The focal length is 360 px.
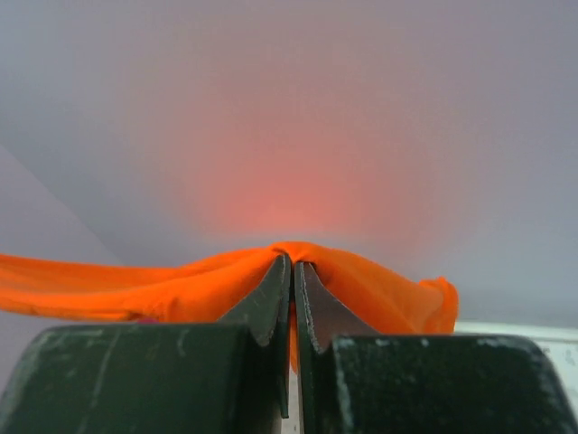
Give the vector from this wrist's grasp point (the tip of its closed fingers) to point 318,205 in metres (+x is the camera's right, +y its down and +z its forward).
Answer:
(0.034, -0.043, 0.381)

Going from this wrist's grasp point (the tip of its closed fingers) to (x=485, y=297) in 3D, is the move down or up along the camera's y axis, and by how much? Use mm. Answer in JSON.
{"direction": "down", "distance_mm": 101}

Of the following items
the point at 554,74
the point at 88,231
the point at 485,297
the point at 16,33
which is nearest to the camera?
the point at 554,74

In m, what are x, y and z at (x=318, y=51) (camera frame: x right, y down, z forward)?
(0.023, -0.177, 0.365)

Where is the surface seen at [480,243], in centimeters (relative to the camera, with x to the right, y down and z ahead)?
(25.5, 2.9, 48.9)

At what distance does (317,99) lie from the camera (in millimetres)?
405

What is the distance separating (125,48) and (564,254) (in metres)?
0.621

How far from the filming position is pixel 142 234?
2.499 ft

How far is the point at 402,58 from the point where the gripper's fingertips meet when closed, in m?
0.286

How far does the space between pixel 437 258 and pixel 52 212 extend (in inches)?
30.96

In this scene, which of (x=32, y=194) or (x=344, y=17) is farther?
(x=32, y=194)

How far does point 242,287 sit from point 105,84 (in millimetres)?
461

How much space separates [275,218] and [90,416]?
1.815 feet

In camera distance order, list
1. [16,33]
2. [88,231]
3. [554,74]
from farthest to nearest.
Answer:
[88,231]
[16,33]
[554,74]

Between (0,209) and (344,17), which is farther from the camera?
(0,209)

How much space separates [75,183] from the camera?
695mm

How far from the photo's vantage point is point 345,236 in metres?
0.561

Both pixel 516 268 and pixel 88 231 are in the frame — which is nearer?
pixel 516 268

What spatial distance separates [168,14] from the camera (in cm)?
38.5

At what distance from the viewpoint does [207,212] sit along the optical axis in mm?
628

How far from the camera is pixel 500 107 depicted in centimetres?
35.1

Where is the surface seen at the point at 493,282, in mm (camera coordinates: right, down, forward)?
(302, 91, 539)

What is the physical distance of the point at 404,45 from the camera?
337 mm

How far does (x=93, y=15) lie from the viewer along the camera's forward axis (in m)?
0.418

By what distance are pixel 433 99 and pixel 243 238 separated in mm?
404

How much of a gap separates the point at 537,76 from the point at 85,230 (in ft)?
2.941

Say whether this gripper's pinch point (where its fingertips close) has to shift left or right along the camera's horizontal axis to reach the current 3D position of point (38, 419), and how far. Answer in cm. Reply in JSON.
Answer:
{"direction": "left", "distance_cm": 2.0}
